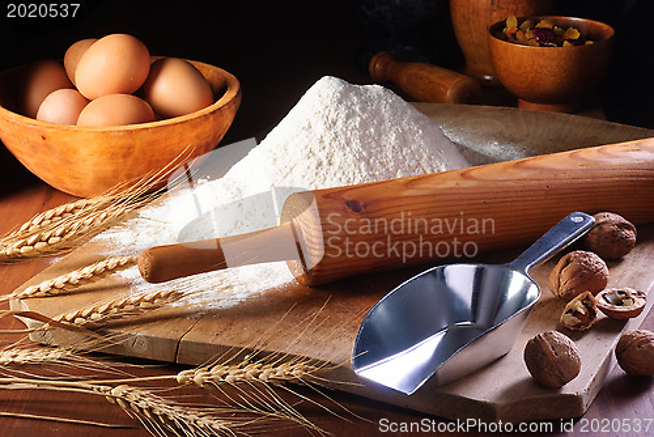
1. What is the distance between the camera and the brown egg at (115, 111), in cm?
approx. 96.1 centimetres
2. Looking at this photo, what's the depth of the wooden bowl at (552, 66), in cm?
approx. 110.2 centimetres
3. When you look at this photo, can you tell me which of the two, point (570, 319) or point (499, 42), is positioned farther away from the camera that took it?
point (499, 42)
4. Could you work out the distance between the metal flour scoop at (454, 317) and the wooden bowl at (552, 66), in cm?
approx. 37.9 centimetres
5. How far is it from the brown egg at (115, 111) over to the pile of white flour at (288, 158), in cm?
approx. 15.3 centimetres
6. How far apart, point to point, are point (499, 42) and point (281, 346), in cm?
approx. 45.0 centimetres
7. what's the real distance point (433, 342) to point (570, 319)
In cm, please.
approx. 9.3 centimetres
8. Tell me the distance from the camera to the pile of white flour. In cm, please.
approx. 91.5 centimetres
